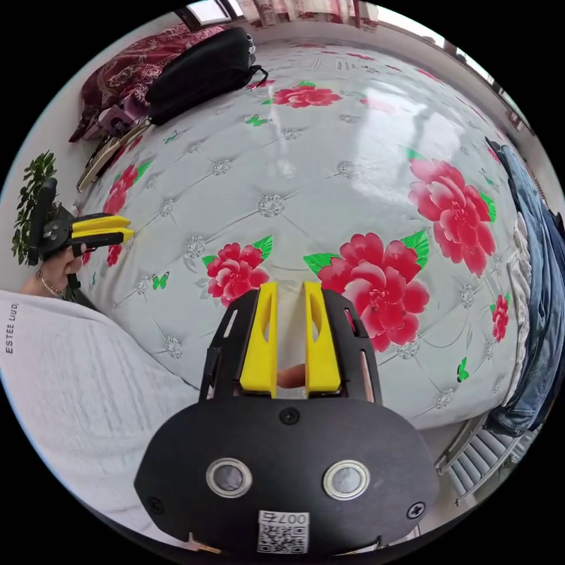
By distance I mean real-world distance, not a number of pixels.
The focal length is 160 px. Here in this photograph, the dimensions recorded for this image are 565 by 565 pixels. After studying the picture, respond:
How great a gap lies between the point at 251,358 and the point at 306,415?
35mm

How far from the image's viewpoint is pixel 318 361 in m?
0.07

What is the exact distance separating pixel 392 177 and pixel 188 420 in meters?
0.24

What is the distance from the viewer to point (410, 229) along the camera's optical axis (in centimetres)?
12.8

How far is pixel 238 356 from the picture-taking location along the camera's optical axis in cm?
6.9

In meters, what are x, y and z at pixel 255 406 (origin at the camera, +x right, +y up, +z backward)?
(-0.009, -0.039, -0.046)

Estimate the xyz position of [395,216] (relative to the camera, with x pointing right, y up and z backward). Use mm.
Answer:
(109, 69, -130)

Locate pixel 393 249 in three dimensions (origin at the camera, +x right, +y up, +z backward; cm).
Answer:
(10.1, 3.6, -12.9)

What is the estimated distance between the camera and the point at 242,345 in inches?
2.92

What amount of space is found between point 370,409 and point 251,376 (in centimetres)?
4.8

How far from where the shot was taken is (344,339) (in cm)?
7.5

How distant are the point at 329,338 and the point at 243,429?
0.05 meters

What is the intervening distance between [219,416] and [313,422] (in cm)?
3.1

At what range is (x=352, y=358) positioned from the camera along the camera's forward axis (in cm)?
6.6

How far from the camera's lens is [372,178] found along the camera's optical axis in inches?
5.40

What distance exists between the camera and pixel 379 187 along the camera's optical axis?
135 mm

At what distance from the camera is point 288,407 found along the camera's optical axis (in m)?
0.05
